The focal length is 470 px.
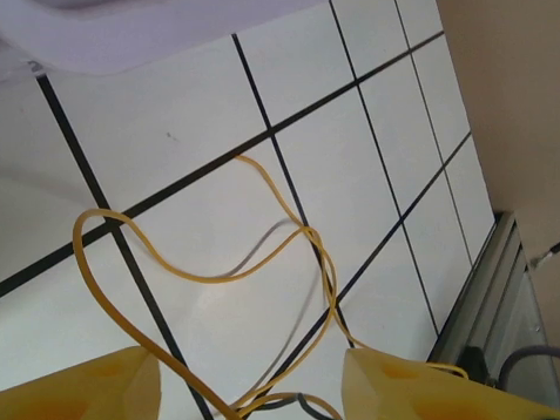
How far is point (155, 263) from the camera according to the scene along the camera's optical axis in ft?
0.561

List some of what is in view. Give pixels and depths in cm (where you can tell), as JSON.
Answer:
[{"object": "purple basket", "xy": [106, 35], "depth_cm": 7.5}, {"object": "yellow cable", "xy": [176, 273]}, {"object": "tiled table", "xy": [376, 141], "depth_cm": 31.6}]

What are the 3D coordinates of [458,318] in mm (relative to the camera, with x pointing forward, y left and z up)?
(388, -144, -88)

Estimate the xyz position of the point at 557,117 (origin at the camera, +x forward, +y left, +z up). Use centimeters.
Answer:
(48.8, -28.0, 9.4)

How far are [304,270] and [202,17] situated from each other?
166 mm

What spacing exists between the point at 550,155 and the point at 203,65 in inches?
17.39

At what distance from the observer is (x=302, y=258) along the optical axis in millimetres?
240

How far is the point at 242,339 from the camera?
20.2cm

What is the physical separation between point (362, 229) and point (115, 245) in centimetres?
16.8

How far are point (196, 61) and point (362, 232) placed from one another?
0.148m

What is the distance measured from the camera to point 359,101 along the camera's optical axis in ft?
0.992

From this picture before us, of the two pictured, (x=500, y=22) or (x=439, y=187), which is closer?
(x=439, y=187)

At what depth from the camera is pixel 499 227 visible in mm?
533

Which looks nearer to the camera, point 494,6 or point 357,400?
point 357,400

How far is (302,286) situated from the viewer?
0.237 m

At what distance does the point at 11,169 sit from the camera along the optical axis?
0.134 meters

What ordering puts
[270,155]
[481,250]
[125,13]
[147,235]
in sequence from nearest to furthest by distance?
[125,13] < [147,235] < [270,155] < [481,250]

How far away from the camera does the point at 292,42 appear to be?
252 mm
